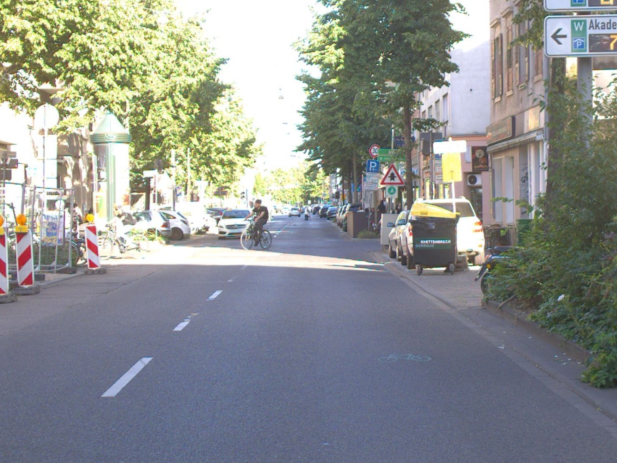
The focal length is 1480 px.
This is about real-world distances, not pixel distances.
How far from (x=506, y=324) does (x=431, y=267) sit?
13.1m

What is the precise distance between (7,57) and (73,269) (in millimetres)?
5268

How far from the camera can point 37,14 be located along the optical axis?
34.9 m

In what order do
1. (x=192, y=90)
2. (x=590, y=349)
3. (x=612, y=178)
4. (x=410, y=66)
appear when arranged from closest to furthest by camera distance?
(x=590, y=349), (x=612, y=178), (x=410, y=66), (x=192, y=90)

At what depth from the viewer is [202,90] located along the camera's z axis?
60615 millimetres

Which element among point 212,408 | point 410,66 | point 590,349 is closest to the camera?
point 212,408

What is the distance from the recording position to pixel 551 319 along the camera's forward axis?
53.7 feet

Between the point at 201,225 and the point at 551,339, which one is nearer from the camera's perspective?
the point at 551,339

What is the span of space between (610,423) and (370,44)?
1371 inches

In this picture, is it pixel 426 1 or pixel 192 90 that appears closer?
pixel 426 1

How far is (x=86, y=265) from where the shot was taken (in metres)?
36.6

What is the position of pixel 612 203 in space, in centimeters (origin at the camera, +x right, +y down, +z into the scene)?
(311, -28, 1505)

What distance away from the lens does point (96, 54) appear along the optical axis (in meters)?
35.7

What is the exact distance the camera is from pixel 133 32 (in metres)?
37.4

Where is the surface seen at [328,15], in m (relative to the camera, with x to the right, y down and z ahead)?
(0.61, -6.62, 45.49)

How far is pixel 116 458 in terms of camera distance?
9.11 meters

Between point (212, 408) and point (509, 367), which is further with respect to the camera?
point (509, 367)

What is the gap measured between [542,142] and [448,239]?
1162 cm

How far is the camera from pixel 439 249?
31.9 meters

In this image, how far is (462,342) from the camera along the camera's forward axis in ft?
54.6

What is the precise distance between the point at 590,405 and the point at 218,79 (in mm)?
50845

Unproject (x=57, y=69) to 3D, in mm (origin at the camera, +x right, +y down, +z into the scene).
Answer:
(-6505, -4159, 38234)

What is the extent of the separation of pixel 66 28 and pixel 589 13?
1875cm
